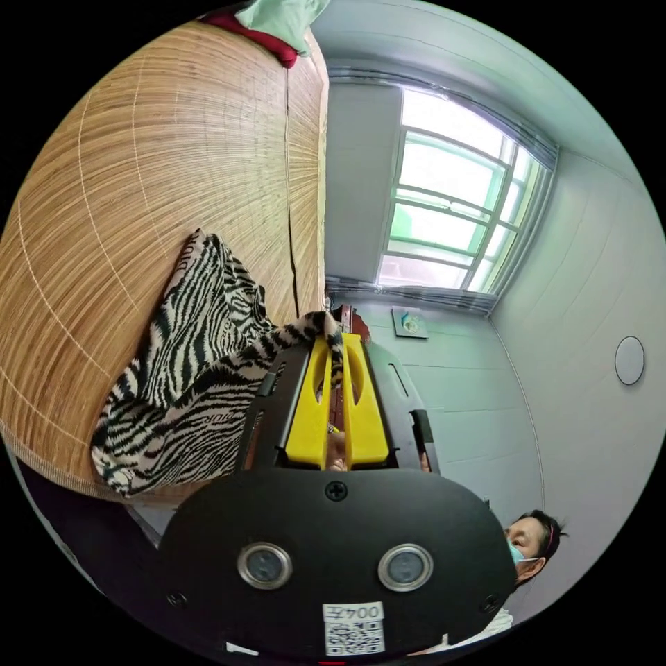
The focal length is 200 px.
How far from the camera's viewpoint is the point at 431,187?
69.92 inches

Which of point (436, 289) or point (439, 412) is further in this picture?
point (436, 289)

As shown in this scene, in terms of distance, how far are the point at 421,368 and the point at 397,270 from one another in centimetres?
148.2

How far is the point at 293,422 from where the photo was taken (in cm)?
7.1

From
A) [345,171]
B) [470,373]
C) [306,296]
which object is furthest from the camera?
[470,373]

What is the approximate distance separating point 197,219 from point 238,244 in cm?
14.8

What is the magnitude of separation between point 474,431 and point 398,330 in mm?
1662

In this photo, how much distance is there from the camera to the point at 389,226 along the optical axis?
219.8 cm

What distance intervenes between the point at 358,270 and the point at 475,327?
7.266ft

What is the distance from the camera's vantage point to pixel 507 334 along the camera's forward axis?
2530 mm

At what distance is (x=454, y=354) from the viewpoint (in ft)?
8.22

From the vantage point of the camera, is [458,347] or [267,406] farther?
[458,347]

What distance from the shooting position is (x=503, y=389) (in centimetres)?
214.7

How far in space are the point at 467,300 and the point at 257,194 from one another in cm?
349.3

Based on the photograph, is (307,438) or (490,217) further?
(490,217)

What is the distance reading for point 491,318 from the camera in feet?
9.76

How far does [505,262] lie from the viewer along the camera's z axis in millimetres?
2260

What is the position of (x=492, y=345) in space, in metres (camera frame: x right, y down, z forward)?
(2.580, 0.096, 2.641)

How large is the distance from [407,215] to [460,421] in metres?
2.60

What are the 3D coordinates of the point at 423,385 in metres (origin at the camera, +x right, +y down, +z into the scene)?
(1.040, 0.552, 2.190)

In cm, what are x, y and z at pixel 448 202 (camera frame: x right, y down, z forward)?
(141.9, -173.4, 189.5)

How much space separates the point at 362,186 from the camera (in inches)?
72.32

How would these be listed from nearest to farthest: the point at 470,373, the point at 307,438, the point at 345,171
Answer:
the point at 307,438
the point at 345,171
the point at 470,373
